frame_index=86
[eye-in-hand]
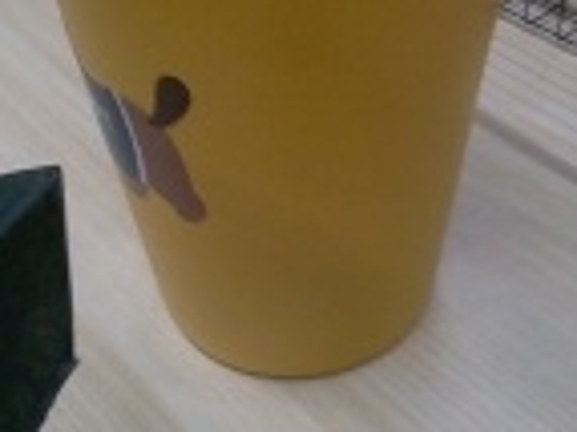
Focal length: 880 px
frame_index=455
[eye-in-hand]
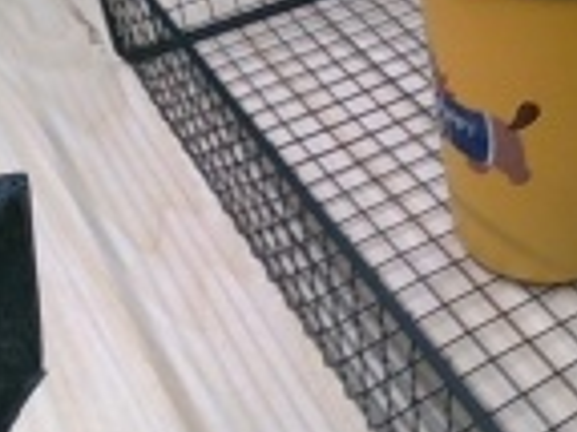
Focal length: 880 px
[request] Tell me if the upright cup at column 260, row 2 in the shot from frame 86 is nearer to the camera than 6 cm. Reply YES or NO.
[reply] NO.
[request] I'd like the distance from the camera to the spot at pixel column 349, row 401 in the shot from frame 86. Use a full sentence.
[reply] The depth of the spot at pixel column 349, row 401 in the shot from frame 86 is 17.0 cm.
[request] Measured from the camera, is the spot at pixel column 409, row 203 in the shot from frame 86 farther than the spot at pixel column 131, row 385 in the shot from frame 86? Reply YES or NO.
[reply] NO.
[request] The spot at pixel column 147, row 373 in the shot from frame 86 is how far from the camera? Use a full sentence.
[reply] The camera sees the spot at pixel column 147, row 373 in the shot from frame 86 at a depth of 17.7 cm.
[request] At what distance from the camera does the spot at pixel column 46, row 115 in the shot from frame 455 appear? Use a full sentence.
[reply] Looking through the camera, the spot at pixel column 46, row 115 in the shot from frame 455 is about 38.2 cm away.
